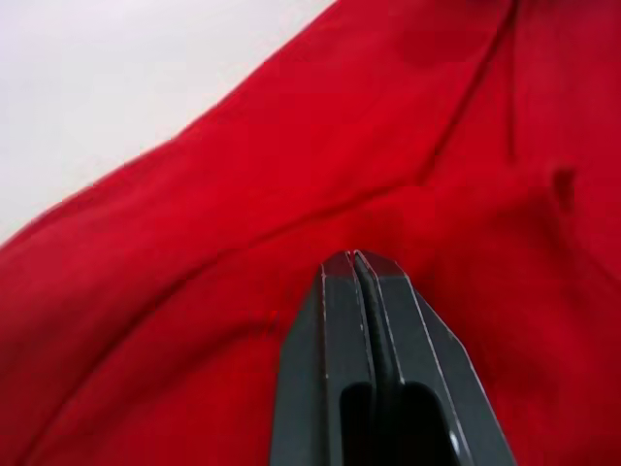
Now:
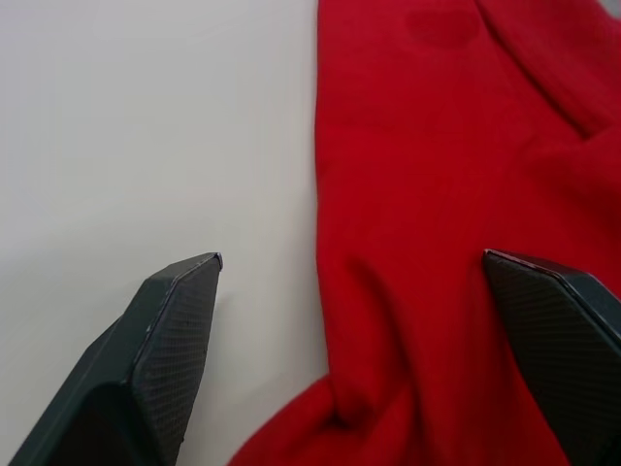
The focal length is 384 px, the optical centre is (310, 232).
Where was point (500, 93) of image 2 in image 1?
[322, 39]
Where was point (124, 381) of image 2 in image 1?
on the gripper
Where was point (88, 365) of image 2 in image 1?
on the gripper
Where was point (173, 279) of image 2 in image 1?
on the gripper
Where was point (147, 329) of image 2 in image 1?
on the gripper
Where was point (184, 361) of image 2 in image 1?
on the gripper
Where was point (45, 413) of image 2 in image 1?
on the gripper
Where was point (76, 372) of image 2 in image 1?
on the gripper
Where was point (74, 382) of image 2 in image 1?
on the gripper
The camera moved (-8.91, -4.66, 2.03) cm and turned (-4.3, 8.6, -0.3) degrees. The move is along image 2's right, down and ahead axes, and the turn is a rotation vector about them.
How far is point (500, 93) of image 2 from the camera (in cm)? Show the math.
Match in image 1: (322, 39)
Lens distortion: small
Corrected for the turn = (322, 39) rotated by (4.3, -8.6, 0.3) degrees = (265, 0)
Shift in x = 265 − 500 = -235 px
Pixels from centre = 265 − 310 = -45 px
Depth = (focal length × move right − pixels from centre × move ahead) / shift = (384 × (-8.91) − (-45) × 2.03) / (-235) = (-3421.44 − (-91.35)) / (-235) = -3330.09 / (-235) = 14.2 cm
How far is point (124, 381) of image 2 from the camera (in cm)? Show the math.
Match in image 1: it moves with the camera, so can't triangulate
Depth by eye ≈ 5.5 cm
